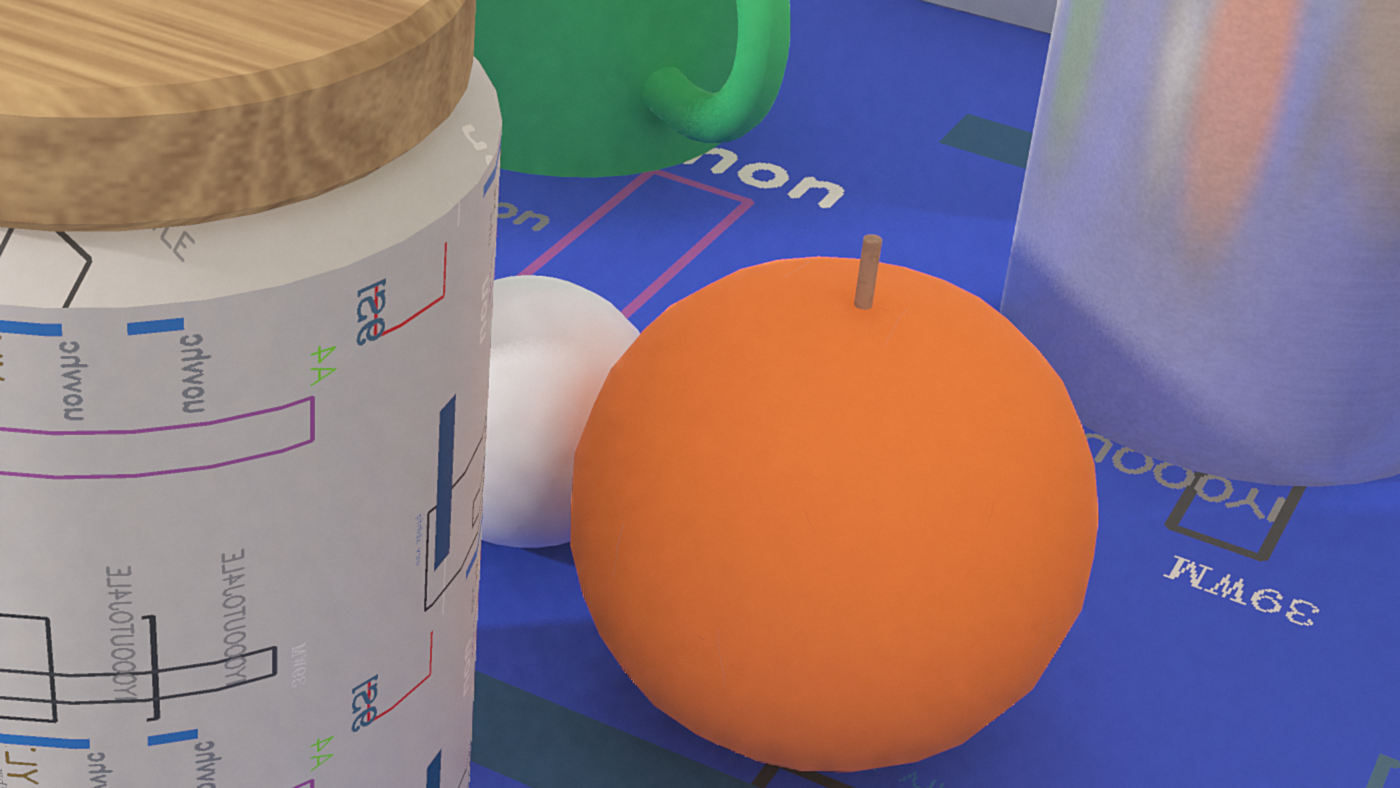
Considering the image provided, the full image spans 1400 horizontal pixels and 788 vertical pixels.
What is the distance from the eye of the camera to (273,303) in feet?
0.74

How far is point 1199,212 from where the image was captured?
39.1cm

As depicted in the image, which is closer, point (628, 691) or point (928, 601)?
point (928, 601)

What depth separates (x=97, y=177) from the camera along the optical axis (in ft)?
0.71

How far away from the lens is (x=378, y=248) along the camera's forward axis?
0.765 ft

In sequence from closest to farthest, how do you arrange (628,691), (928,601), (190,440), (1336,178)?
(190,440)
(928,601)
(628,691)
(1336,178)

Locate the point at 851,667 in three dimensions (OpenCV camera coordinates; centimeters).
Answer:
(1.9, 3.5, 30.4)

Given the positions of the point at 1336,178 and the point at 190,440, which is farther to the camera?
the point at 1336,178

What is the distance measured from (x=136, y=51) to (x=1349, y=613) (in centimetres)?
23.7

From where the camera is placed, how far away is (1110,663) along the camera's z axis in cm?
36.8

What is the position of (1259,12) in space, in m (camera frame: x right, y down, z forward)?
(0.088, -0.060, 0.370)

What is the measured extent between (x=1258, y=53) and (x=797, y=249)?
0.12 metres

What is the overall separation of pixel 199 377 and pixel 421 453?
0.03m

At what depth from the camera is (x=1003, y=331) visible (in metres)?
0.32

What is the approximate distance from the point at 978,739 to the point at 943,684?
4.4cm

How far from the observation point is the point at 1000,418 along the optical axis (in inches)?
12.15

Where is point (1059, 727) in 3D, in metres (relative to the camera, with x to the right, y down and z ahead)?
(0.054, 0.050, 0.354)

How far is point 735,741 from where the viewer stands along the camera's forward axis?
0.32 metres

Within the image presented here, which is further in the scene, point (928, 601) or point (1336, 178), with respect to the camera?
point (1336, 178)

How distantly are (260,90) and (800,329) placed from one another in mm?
110

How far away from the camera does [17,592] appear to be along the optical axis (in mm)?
237

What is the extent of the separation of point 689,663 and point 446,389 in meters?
0.07

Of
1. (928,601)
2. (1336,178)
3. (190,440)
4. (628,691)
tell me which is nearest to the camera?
(190,440)
